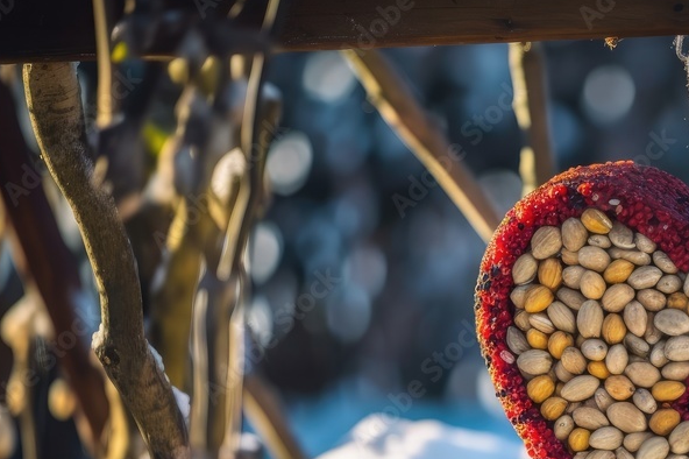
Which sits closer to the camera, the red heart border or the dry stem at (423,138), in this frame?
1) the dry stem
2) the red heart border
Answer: 2
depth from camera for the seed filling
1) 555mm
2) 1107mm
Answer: 1
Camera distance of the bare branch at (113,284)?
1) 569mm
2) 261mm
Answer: 1
